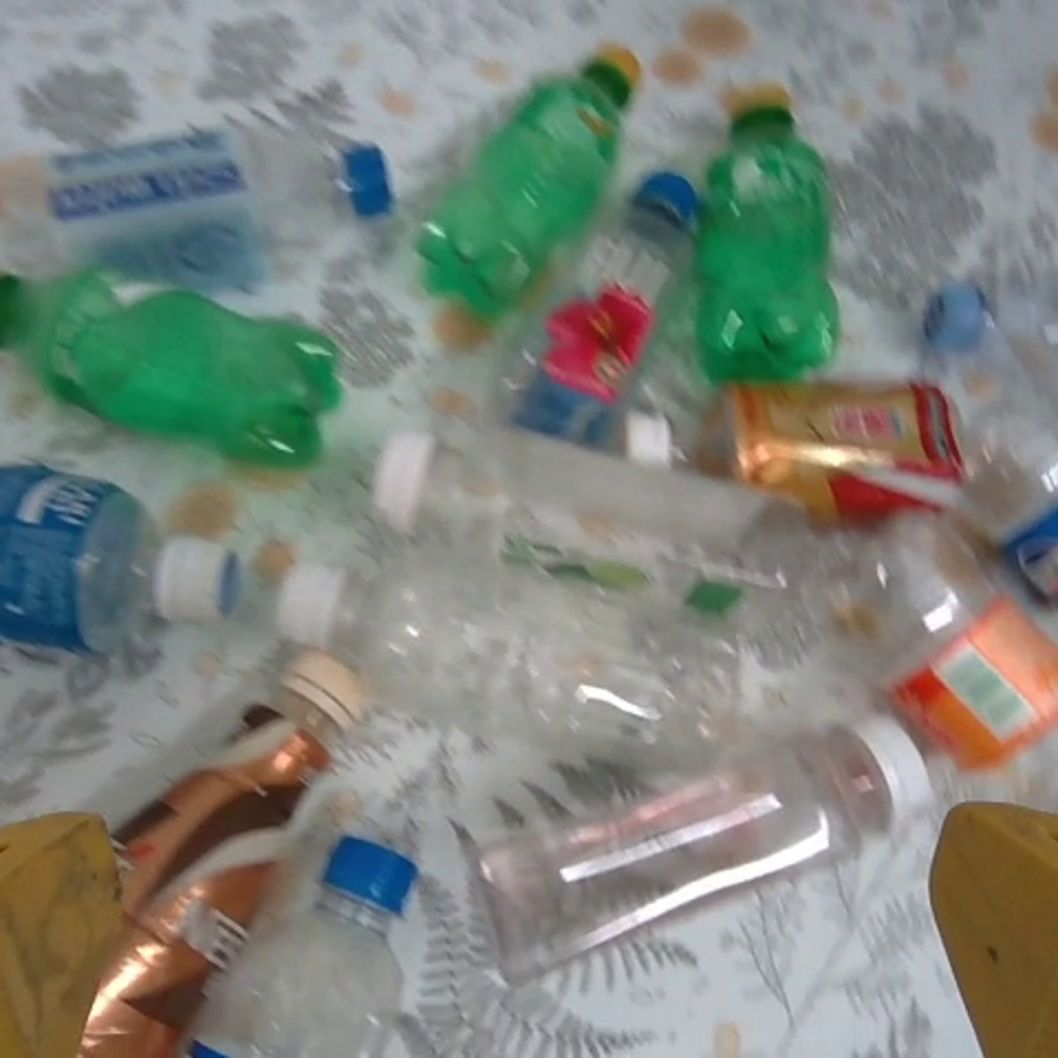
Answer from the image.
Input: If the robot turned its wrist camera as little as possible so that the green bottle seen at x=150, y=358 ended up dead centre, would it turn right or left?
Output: left
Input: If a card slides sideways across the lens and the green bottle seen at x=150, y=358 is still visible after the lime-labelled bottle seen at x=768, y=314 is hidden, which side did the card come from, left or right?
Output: right
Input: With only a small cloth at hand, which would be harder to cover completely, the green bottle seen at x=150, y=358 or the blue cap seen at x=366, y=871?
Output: the green bottle
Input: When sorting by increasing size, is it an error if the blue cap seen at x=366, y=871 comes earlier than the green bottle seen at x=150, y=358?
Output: no
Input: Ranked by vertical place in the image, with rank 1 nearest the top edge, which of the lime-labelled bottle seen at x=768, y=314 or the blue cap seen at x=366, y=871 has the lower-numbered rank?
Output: the lime-labelled bottle
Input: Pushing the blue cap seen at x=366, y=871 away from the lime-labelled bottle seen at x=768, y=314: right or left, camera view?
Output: left
